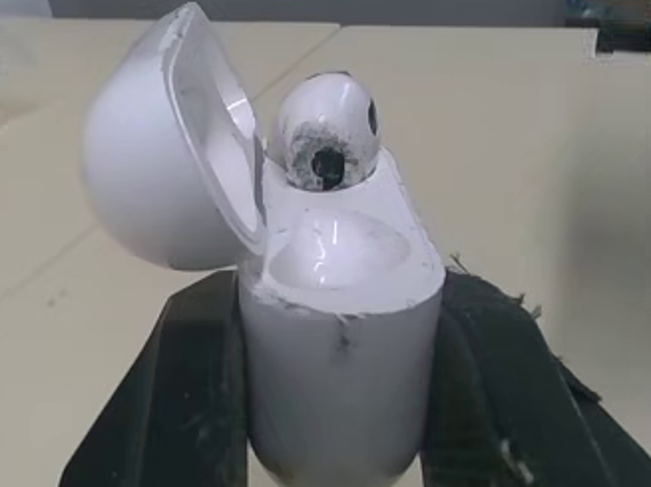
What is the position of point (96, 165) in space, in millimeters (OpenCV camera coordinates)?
(-22, -8, 75)

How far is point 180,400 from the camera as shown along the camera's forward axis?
0.217ft

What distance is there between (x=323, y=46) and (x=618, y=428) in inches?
22.95

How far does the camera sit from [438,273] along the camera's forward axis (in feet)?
0.257

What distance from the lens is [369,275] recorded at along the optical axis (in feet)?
0.247

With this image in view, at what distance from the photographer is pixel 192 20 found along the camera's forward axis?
8.3cm

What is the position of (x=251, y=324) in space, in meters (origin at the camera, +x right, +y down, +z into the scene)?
(-0.007, 0.008, 0.077)

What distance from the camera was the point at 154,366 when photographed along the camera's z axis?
7.0cm

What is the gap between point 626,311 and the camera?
28.5cm

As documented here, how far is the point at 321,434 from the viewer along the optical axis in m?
0.078

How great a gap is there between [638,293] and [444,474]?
9.42 inches

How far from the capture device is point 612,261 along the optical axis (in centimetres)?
31.2

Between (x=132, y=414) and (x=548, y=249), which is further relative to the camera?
(x=548, y=249)

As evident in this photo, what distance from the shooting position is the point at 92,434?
0.066m

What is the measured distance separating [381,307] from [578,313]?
0.231 m

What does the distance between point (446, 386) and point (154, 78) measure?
0.041 meters

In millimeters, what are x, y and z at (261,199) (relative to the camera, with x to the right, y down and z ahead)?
(-7, -5, 82)

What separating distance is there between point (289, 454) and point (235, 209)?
26 mm

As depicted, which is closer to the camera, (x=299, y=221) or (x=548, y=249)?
(x=299, y=221)
